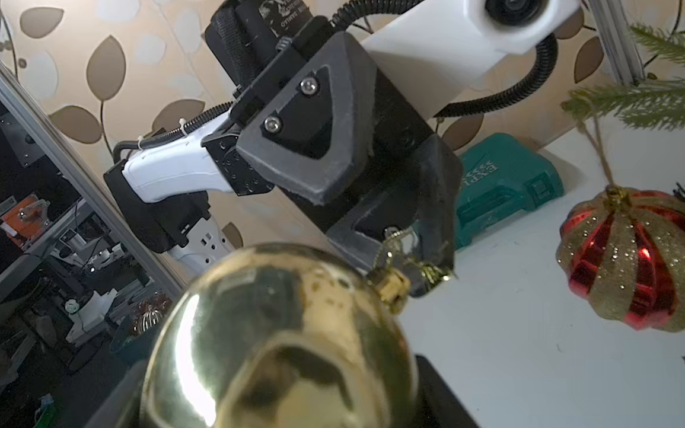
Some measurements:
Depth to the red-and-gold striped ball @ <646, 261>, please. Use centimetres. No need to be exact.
I'd estimate 25 centimetres.
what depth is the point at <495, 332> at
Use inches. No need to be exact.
Depth: 25 inches.
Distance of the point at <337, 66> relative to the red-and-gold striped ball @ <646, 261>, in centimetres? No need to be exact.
Somewhere around 20 centimetres.
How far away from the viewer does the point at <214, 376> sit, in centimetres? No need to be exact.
I'd say 8 centimetres.
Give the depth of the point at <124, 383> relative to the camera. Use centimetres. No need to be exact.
Its depth is about 8 centimetres.
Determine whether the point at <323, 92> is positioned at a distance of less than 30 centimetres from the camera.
yes
